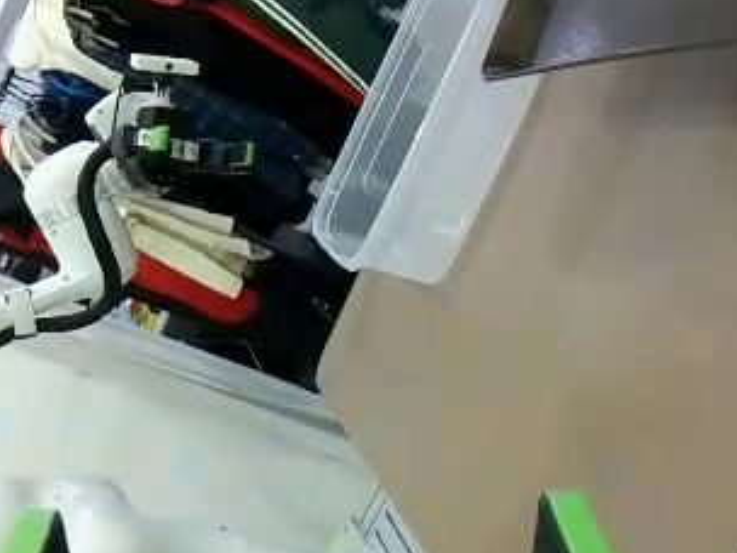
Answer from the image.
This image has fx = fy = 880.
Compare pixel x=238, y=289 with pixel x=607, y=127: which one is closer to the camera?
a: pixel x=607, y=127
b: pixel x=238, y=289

a

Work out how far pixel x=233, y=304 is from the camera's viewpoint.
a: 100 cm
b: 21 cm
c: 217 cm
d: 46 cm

c

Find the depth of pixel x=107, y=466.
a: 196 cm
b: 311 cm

a

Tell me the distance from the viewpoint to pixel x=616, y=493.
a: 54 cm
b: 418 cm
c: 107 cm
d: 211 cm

a

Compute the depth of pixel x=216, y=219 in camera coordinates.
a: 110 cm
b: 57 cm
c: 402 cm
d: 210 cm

d

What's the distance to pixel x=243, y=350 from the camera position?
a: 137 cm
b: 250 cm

b

